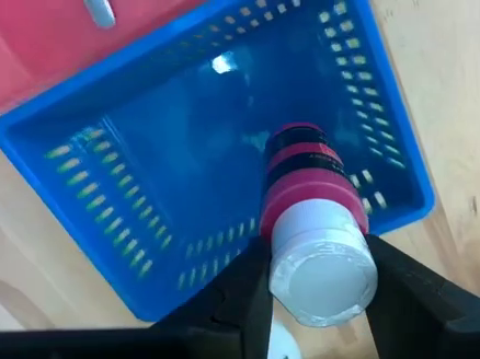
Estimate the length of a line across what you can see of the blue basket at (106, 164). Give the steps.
True size ≈ 15.1 cm
Edges: (52, 211), (394, 79)
Apparent size = sqrt((394 - 52)^2 + (211 - 79)^2) = 367 px
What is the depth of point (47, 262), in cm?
24.0
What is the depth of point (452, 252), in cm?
23.8
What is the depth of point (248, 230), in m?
0.20
